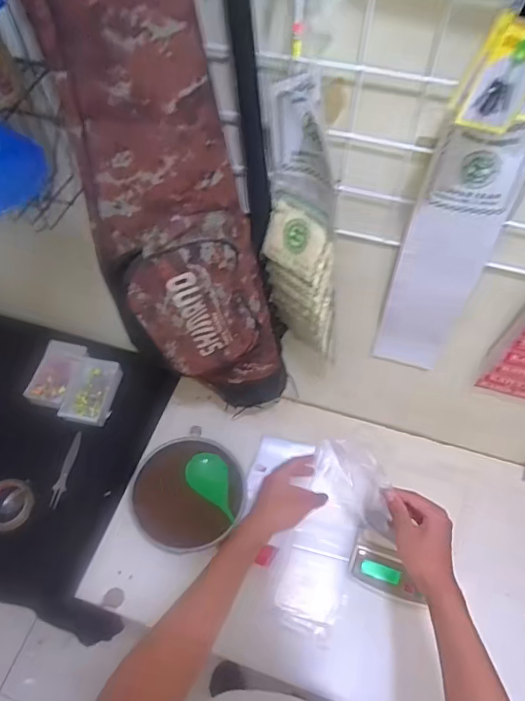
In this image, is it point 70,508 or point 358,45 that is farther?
point 70,508

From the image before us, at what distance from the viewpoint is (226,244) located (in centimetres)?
55.1

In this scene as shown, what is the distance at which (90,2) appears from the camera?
405 millimetres

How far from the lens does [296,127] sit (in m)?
0.537

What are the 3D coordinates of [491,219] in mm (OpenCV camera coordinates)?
(233, -124, 526)

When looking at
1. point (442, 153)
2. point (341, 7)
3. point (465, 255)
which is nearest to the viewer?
point (341, 7)

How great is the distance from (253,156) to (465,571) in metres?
0.728

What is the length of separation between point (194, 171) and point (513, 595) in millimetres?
805

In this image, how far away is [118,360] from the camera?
3.303ft

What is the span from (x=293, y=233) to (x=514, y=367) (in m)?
0.349

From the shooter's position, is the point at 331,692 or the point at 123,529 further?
the point at 123,529

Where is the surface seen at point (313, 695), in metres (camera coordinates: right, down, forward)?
(0.081, 0.540, 0.651)

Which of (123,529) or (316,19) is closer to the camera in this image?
(316,19)

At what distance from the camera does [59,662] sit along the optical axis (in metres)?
1.319

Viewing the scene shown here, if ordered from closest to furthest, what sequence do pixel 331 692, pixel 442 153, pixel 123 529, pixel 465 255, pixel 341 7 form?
pixel 341 7, pixel 442 153, pixel 465 255, pixel 331 692, pixel 123 529

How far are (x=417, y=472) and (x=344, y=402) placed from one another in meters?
0.196

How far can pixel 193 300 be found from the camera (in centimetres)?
59.6

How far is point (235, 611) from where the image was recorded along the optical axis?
28.11 inches

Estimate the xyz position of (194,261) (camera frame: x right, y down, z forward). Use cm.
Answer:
(-7.8, -9.1, 55.9)

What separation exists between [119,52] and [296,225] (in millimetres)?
250

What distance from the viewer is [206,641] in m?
0.470

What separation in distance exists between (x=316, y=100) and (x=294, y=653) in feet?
2.435

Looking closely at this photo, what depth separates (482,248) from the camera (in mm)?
547
